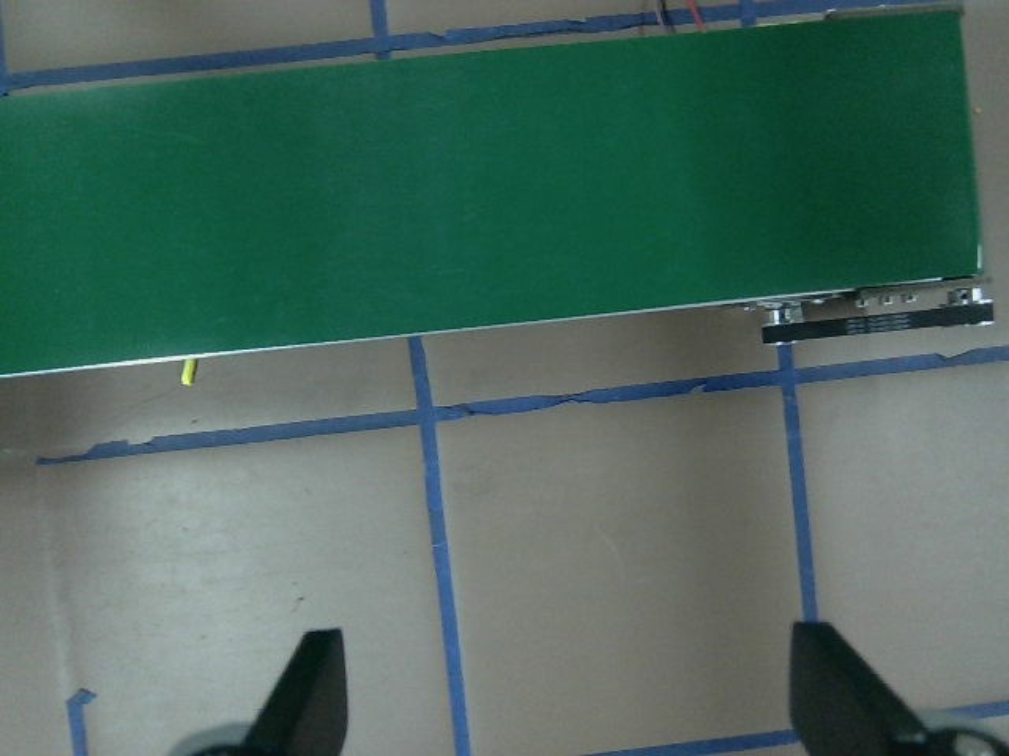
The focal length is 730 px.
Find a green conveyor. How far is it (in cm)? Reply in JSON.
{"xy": [390, 197], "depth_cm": 40.0}
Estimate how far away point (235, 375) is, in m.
0.471
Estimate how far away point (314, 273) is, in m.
0.398
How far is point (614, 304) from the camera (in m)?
0.402
